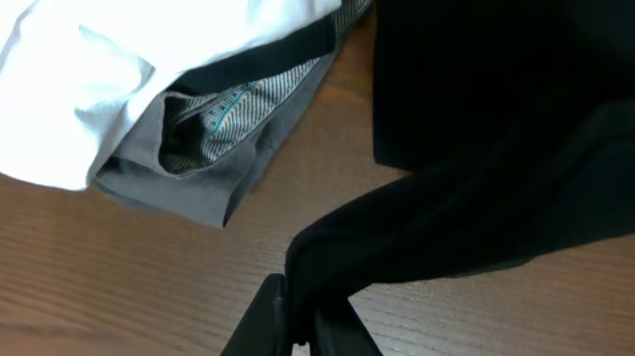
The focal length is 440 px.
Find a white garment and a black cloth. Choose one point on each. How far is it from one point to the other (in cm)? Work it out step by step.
White garment: at (52, 4), depth ~ 16.9 cm
Black cloth: at (272, 58), depth ~ 20.9 cm
Offset across the image ~ 8.5 cm
Depth offset = 20.9 - 16.9 = 4.0 cm
Total distance = sqrt(offset across the image**2 + depth offset**2) = sqrt(8.5**2 + 4.0**2) = 9.4 cm
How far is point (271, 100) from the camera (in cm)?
23.5
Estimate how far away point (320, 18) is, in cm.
18.9
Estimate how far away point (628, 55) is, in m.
0.243
